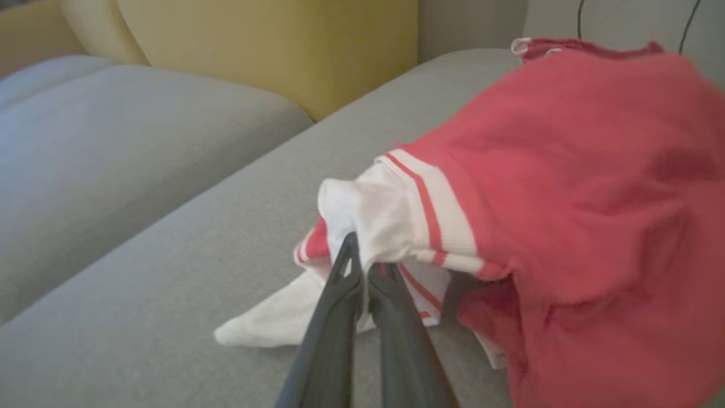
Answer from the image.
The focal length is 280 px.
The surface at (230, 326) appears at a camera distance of 14.6 centimeters.
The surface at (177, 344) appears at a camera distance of 16.9 centimeters.
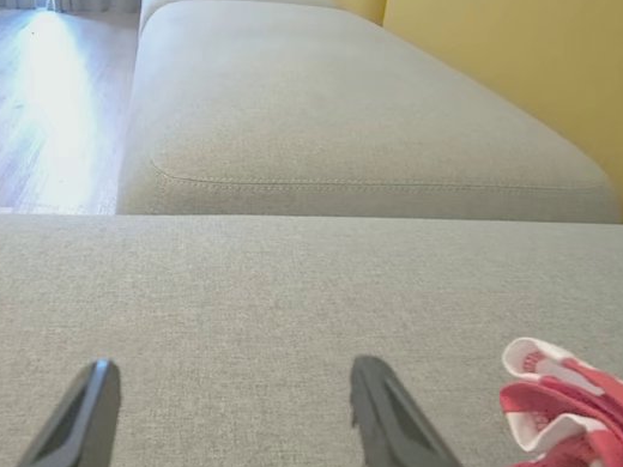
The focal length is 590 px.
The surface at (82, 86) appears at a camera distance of 208.8 centimeters.
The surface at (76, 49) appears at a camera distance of 257.1 centimeters.
